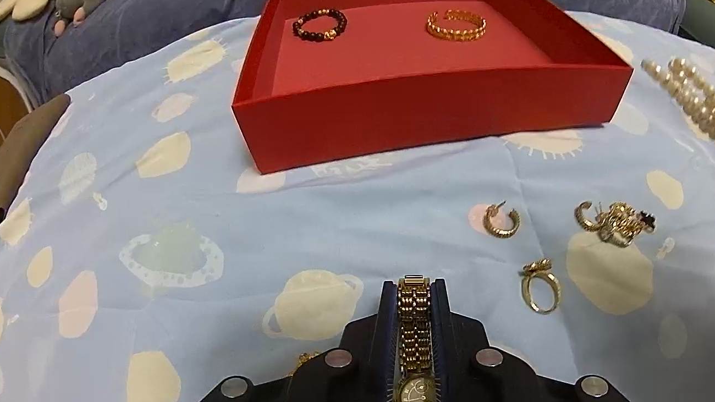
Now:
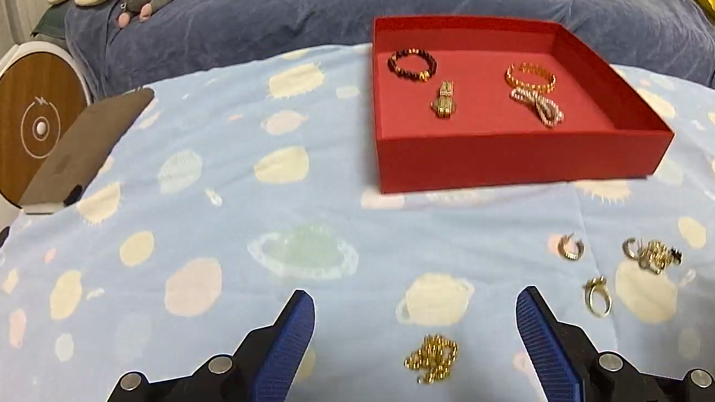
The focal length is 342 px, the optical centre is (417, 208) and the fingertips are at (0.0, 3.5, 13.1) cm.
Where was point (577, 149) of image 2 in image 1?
[506, 92]
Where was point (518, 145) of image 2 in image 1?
[424, 92]
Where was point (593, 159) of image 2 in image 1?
[528, 104]
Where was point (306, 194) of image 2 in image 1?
[180, 186]
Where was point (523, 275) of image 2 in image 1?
[431, 263]
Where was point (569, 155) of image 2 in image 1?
[496, 101]
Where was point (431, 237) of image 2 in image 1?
[312, 222]
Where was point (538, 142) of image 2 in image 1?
[451, 86]
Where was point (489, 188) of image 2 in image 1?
[394, 153]
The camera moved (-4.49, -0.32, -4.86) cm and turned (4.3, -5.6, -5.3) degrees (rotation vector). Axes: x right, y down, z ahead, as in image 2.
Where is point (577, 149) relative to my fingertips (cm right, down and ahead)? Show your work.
Match in image 1: (506, 92)
Lens distortion: too large to triangulate
Depth by eye ≈ 22.1 cm
Right of the camera ≈ 11.4 cm
Down from the camera ≈ -4.2 cm
Offset = (right, down, depth) − fingertips = (11.4, -4.2, 22.1) − (0.0, 3.5, 13.1) = (11.4, -7.7, 9.0) cm
Between the fingers? no
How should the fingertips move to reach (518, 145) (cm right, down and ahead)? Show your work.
Match in image 1: (424, 92)
Lens distortion: too large to triangulate
Depth by eye ≈ 21.3 cm
Right of the camera ≈ 6.6 cm
Down from the camera ≈ -4.1 cm
Offset = (right, down, depth) − fingertips = (6.6, -4.1, 21.3) − (0.0, 3.5, 13.1) = (6.6, -7.6, 8.2) cm
Between the fingers? no
